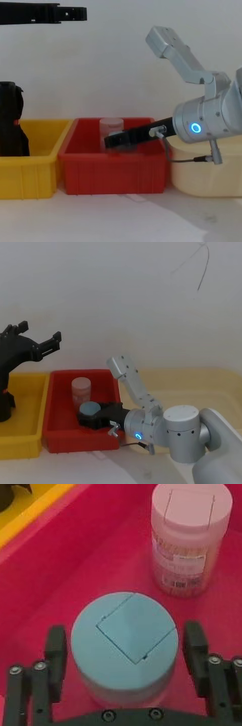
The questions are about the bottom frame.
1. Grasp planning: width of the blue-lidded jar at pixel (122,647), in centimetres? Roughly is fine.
5 centimetres
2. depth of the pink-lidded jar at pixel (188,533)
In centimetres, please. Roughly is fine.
21 centimetres
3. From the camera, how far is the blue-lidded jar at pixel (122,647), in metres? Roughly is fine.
0.15 metres
